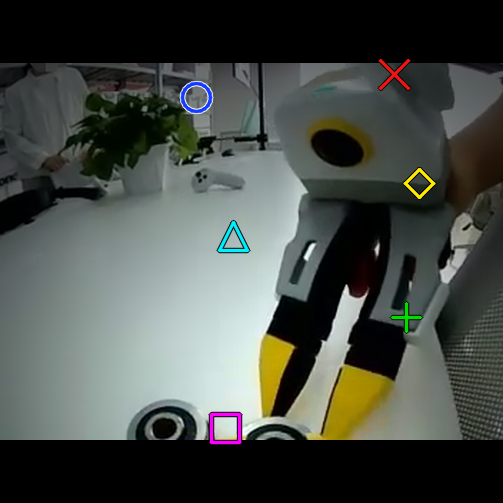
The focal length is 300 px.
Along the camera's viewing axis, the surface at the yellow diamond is 0.110 metres out.
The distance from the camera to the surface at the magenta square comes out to 0.141 metres.
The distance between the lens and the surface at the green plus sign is 0.113 metres.
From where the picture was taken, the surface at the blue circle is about 4.200 metres away.
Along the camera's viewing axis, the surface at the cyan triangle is 0.409 metres out.
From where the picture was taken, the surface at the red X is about 0.087 metres away.
